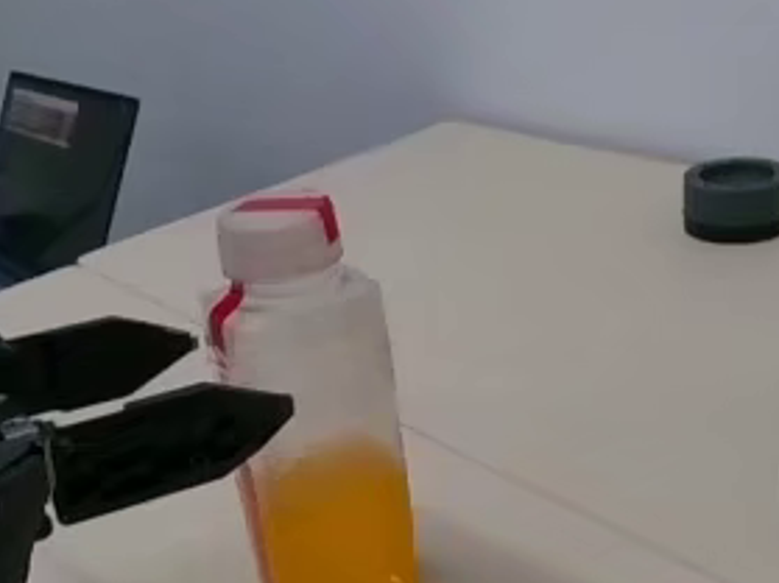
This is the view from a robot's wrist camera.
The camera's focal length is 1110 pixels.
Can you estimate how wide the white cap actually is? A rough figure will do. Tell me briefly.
Maybe 25 millimeters.

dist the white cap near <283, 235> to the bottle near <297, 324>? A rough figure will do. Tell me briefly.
27 millimeters or so.

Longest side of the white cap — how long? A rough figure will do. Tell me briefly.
Looks like 37 millimeters.

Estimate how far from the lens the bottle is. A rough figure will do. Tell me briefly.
That's 337 millimeters.

